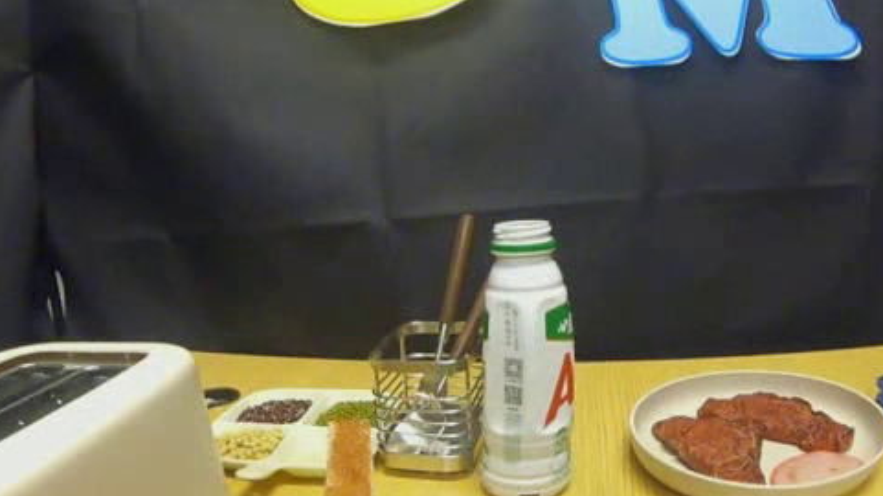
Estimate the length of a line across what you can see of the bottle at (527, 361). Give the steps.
Real span ≈ 5.5 cm
Edge pixels: (483, 360), (573, 363)
Span in pixels = sqrt((573 - 483)^2 + (363 - 360)^2) = 90 px
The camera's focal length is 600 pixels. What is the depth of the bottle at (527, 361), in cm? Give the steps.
Distance from the camera = focal length * real span / span in pixels = 600 * 5.5 / 90 = 36.7 cm
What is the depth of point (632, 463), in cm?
38.8
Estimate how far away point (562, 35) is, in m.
0.61
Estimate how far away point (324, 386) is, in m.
0.63
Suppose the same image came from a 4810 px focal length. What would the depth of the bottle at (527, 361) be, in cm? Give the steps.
Distance from the camera = focal length * real span / span in pixels = 4810 * 5.5 / 90 = 293.9 cm
